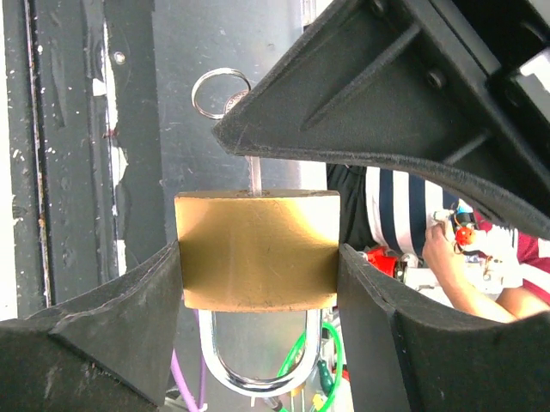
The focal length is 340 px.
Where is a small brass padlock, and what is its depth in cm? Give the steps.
Location: (259, 253)
Edges: (257, 197), (260, 312)
Apparent size = √((260 − 257)² + (312 − 197)²) = 115 px
True size ≈ 4.7 cm
Depth = focal length × true size ÷ apparent size = 340 × 4.7 ÷ 115 = 13.9 cm
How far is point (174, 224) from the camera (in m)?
0.409
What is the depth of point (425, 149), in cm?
11.3
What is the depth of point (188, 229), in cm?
13.4
